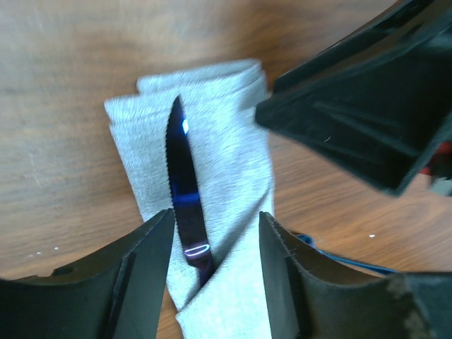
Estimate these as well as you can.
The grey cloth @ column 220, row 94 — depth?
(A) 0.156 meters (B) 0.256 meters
A
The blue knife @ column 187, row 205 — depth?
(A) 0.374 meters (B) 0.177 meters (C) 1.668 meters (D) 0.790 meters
B
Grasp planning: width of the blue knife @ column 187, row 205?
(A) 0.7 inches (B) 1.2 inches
A
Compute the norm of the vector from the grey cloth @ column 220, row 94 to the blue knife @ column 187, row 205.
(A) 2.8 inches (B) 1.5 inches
A
